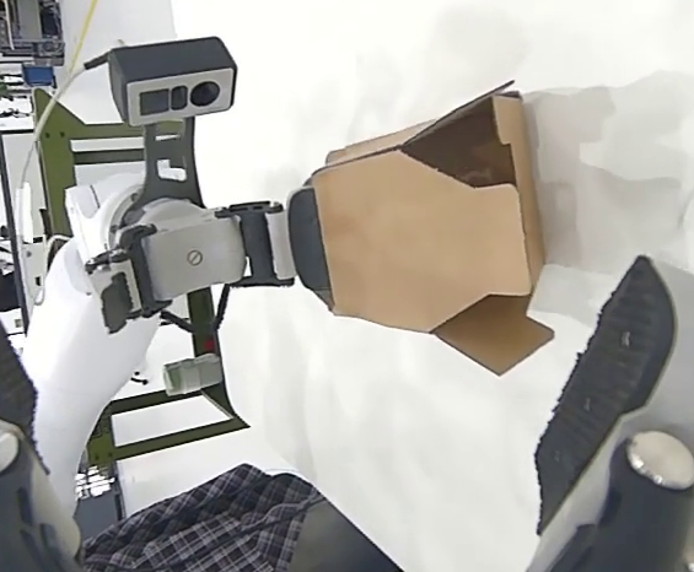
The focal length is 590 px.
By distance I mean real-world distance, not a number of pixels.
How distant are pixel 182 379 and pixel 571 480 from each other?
1.30 metres

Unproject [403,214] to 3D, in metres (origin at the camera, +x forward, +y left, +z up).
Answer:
(0.258, -0.022, 0.031)

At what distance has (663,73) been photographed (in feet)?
0.73

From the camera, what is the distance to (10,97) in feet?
16.13

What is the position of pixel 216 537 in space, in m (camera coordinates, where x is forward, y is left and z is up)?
(0.879, 0.202, -0.377)

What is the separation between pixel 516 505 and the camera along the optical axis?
13.91 inches

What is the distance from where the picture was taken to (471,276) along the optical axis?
9.54 inches

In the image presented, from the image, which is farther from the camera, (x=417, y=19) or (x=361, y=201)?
(x=417, y=19)

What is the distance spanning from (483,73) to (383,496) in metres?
0.35

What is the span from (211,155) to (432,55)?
441 millimetres

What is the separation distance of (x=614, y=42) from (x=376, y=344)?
0.29m

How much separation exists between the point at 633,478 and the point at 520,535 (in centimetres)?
31.7

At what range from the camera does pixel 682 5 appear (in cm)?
21.0

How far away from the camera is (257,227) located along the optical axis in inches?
13.08

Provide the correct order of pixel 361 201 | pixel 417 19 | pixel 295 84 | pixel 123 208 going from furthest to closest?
1. pixel 295 84
2. pixel 123 208
3. pixel 417 19
4. pixel 361 201

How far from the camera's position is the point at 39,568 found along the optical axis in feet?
0.22

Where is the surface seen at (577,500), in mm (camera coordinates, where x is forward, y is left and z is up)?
(77, -29, -27)

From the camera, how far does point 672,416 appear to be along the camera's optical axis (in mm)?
78

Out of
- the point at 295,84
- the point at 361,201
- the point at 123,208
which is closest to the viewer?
the point at 361,201

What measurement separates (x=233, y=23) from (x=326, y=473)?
0.46 m

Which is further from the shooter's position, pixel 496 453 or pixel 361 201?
pixel 496 453

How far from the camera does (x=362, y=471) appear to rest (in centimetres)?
53.3
